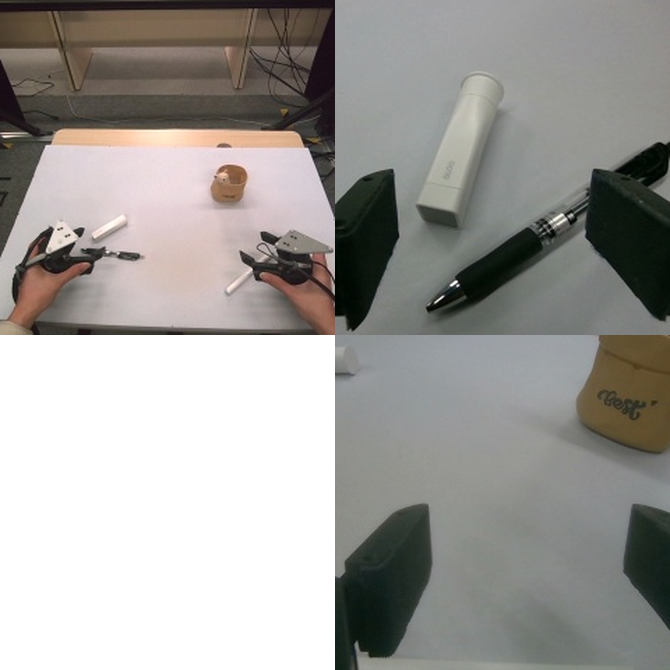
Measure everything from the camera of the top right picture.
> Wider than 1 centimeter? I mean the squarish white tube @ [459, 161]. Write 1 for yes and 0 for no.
1
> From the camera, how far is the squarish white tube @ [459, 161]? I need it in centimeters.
15 centimeters
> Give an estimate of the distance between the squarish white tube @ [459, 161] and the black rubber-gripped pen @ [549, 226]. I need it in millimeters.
51 millimeters
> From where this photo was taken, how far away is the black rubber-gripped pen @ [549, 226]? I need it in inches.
5 inches
